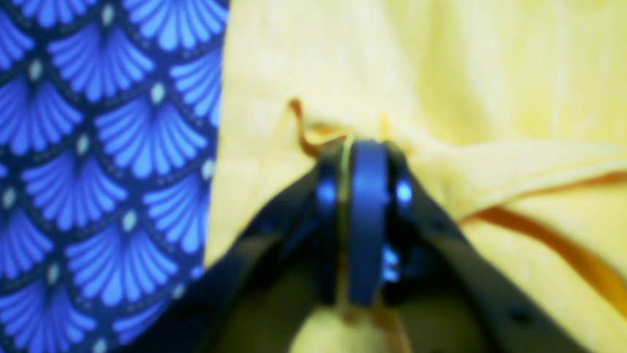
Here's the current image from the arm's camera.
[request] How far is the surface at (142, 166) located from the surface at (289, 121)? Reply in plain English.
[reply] 47mm or so.
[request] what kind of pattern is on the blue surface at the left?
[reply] repeating fan or scallop shapes
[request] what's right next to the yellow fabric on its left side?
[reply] a blue patterned surface is next to it on the left.
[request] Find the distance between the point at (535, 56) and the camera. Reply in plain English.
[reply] I'd estimate 119mm.
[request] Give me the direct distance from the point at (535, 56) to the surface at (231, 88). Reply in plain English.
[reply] The distance is about 94mm.
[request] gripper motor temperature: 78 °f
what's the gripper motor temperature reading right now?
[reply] 78 °f
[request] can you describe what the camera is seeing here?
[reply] a dark, blurry gripper is reaching in from the bottom of the view, right up against some yellow fabric with a few folds in it. to the left there's a blue surface with a repeating decorative pattern.
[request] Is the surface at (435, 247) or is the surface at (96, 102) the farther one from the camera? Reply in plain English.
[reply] The surface at (96, 102) is farther.
